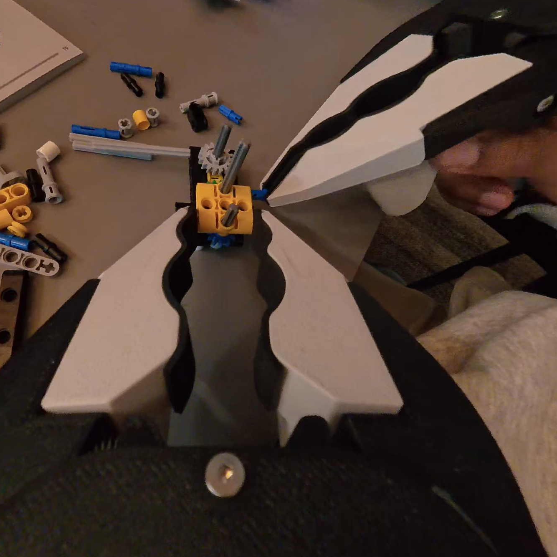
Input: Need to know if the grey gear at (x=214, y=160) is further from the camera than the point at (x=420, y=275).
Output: No.
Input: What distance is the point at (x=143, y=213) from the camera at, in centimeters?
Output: 15.9 cm.
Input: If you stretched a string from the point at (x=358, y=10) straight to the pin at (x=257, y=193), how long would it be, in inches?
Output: 9.9 in.
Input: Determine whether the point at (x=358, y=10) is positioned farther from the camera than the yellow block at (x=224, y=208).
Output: Yes.
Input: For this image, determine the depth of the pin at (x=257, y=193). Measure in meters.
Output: 0.154 m.
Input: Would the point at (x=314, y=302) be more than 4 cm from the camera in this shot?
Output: Yes.
